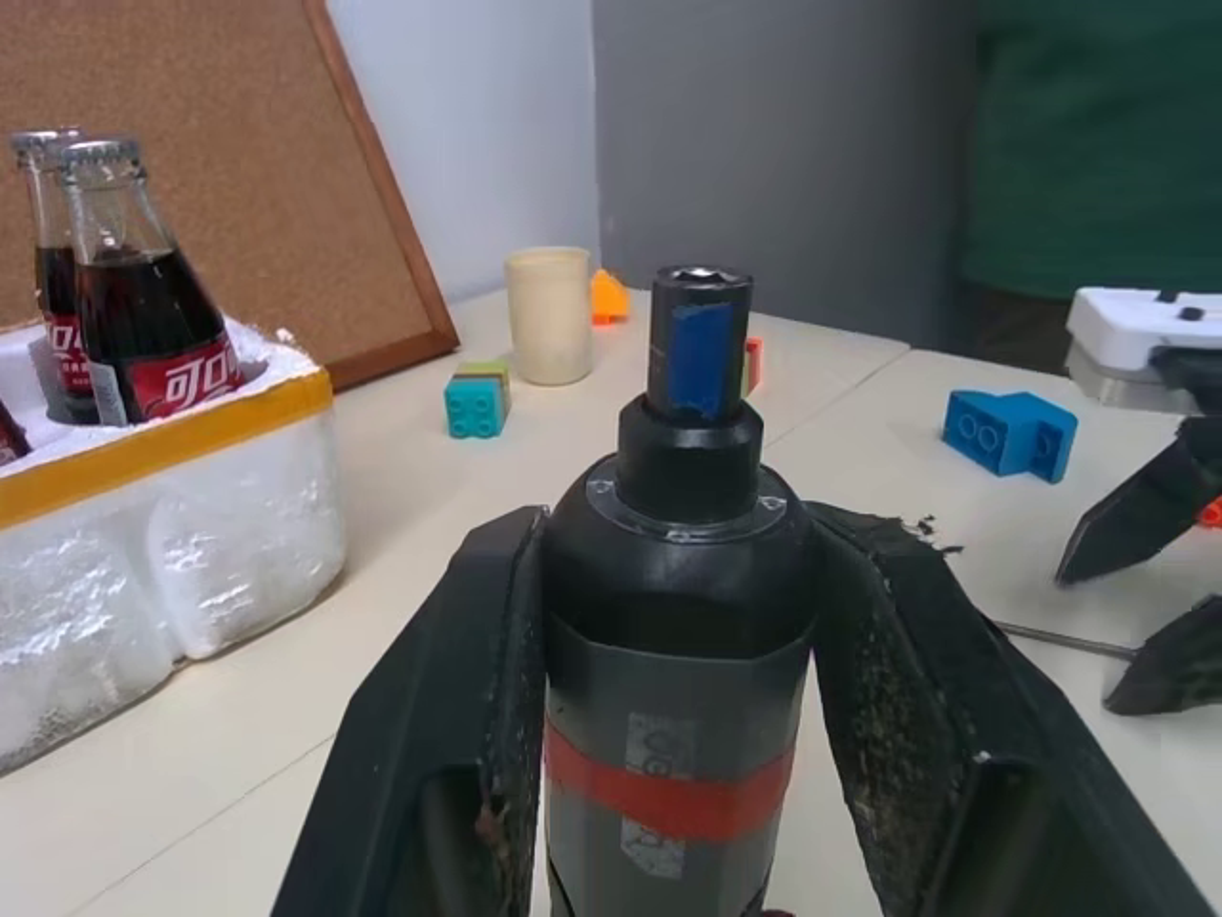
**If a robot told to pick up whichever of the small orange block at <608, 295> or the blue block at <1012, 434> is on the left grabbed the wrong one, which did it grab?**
the blue block

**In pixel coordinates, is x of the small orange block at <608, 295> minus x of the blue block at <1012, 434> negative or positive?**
negative

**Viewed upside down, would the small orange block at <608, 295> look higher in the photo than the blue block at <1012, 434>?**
no

